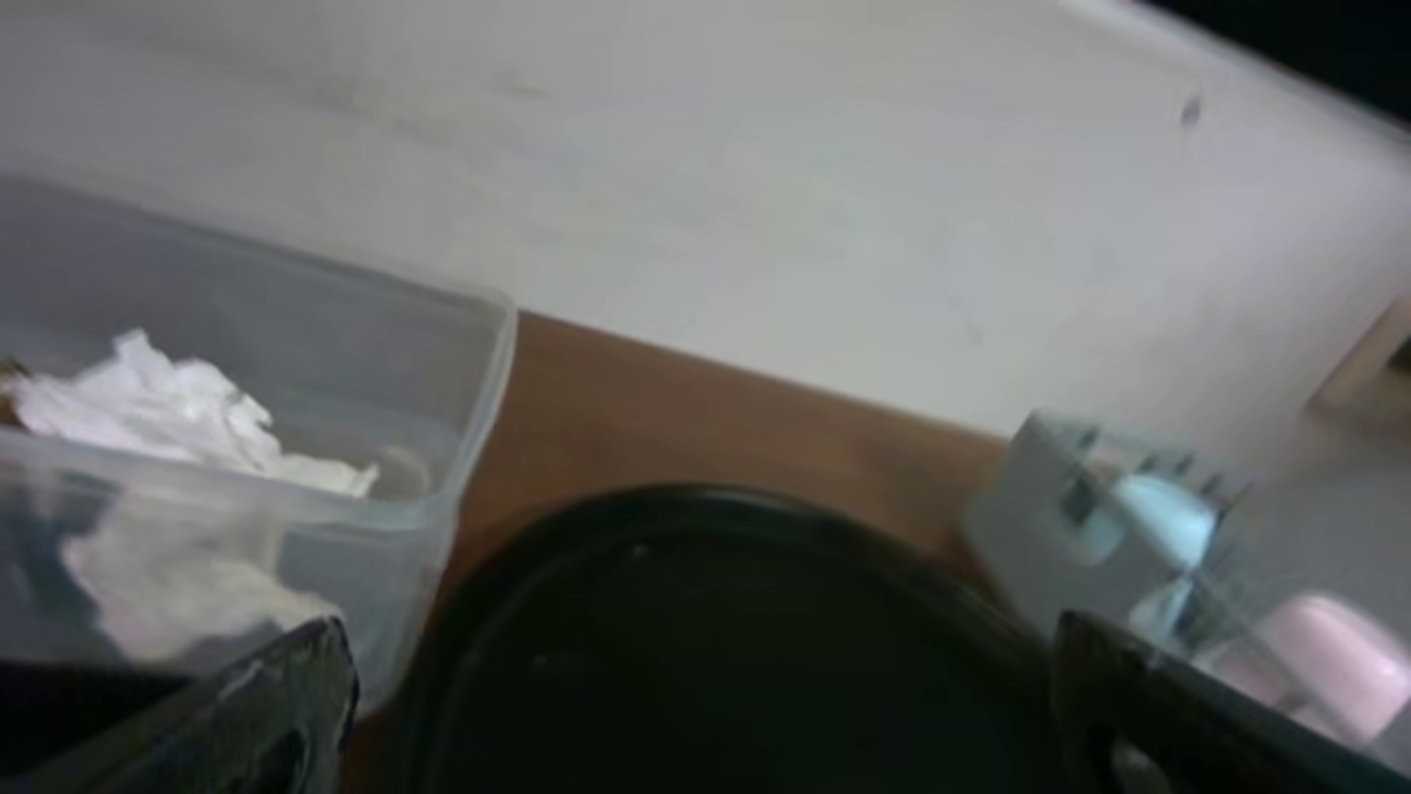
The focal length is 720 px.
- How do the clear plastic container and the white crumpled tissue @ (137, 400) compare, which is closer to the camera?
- the white crumpled tissue
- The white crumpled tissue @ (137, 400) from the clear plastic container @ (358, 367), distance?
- 0.10 m
